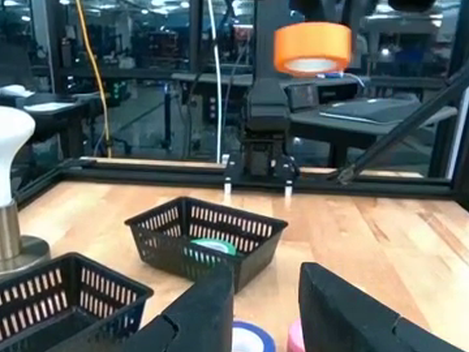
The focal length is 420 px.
Query: The black basket at 188,218 vs the orange roll at 313,44: which is smaller in real life? Return JSON.
Result: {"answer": "orange roll"}
Query: Answer down or up: on screen, which way is the blue roll at 254,346 from the black basket at 188,218? Return JSON.
Result: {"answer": "down"}
Query: Relative to the orange roll at 313,44, which way is the black basket at 188,218 in the photo: right or left? Return JSON.
Result: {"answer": "left"}
Query: Benchmarked against the blue roll at 254,346, is the black basket at 188,218 farther or closer from the viewer's standpoint? Return JSON.
Result: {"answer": "farther"}
Query: Which is it for the orange roll at 313,44 to reach the black basket at 188,218: farther from the camera, or closer to it? Return JSON.
Result: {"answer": "farther"}
Query: Judging by the image, which way, down or up, should the blue roll at 254,346 go to reach the orange roll at 313,44? Return JSON.
Result: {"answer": "up"}
